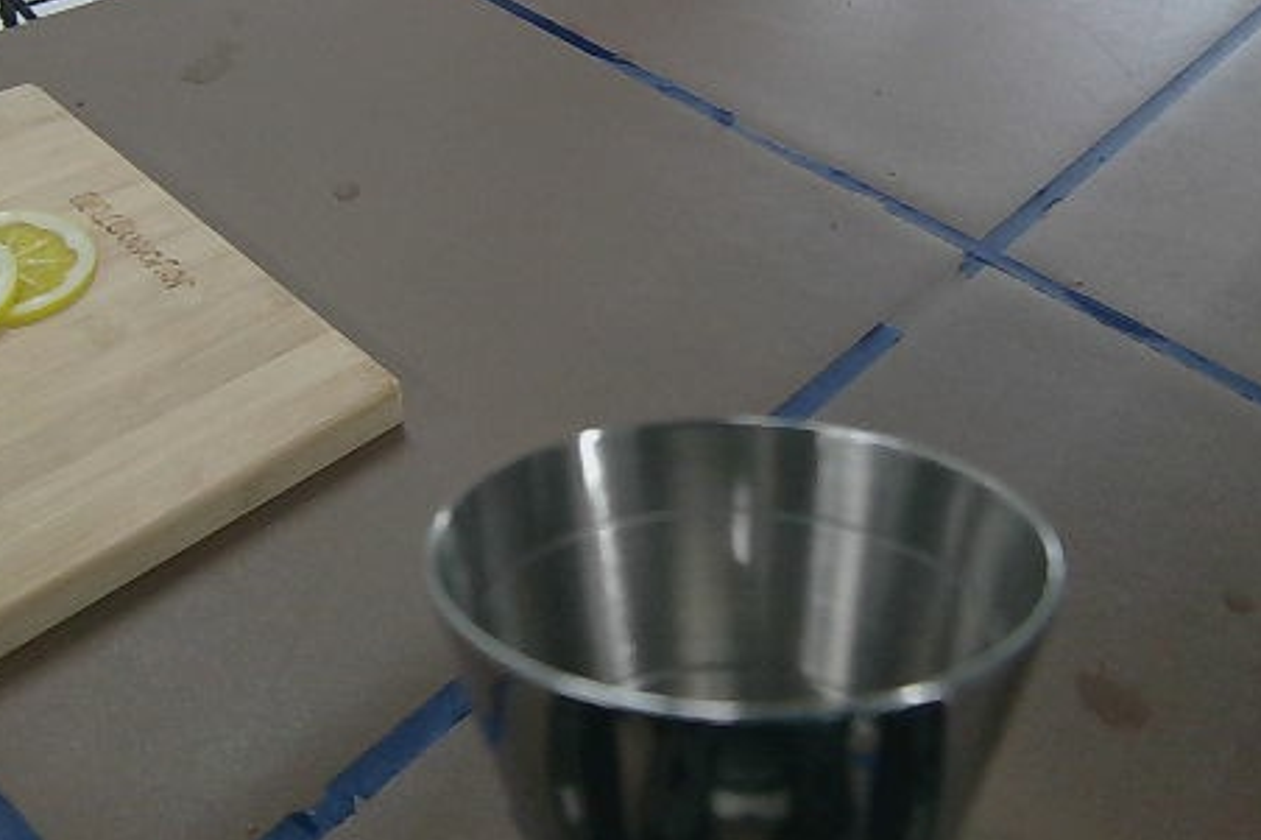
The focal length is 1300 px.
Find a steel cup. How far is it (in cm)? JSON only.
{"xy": [746, 634], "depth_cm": 18.9}
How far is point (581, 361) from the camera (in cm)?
45.6
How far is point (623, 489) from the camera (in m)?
0.191
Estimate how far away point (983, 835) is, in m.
0.327
